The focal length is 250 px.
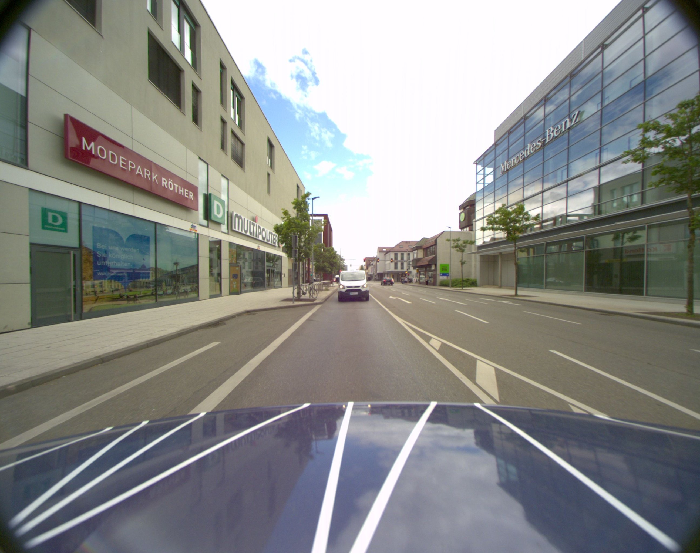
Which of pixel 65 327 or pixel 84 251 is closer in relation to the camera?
pixel 65 327

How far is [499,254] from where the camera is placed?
31143mm

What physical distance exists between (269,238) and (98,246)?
628 inches

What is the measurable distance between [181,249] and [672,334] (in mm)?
18589

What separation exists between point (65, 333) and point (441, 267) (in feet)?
132

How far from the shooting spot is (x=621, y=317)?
10086mm

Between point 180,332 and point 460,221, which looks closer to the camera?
point 180,332

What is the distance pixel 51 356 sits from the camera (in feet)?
16.5

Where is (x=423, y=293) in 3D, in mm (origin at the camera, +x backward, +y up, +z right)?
(-22461, -1305, 6625)

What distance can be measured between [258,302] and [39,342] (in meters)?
8.61

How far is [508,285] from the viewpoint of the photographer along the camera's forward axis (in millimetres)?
28657

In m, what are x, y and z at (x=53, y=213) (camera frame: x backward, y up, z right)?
(-6.92, 1.85, -8.40)

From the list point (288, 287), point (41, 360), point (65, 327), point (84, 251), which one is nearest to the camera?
point (41, 360)

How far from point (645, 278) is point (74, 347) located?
79.8 feet

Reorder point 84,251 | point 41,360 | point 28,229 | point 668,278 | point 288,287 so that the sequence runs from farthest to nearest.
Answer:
point 288,287, point 668,278, point 84,251, point 28,229, point 41,360

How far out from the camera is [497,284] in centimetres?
3099

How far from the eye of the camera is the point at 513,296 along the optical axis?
18174 millimetres

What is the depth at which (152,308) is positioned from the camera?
1026 cm

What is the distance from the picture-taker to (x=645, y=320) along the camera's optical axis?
30.5 feet

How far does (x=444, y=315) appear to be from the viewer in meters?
9.93

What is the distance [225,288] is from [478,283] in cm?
3048

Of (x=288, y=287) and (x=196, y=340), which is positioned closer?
(x=196, y=340)

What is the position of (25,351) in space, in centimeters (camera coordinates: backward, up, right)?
(-517, -153, -686)
